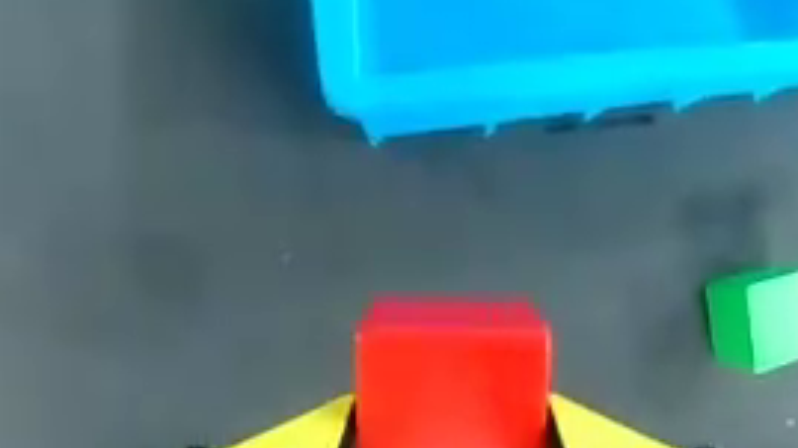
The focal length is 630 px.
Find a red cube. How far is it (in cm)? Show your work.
Position in the image: (452, 369)
Opposite edges: (357, 399), (547, 399)
Size in pixels = 547 - 357 = 190 px
True size ≈ 3.1 cm
Depth = focal length × true size / size in pixels = 630 × 3.1 / 190 = 10.3 cm
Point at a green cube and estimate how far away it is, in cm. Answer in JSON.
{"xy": [766, 310], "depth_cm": 17.4}
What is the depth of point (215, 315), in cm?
19.0
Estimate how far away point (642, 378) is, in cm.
19.7
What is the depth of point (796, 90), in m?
0.216
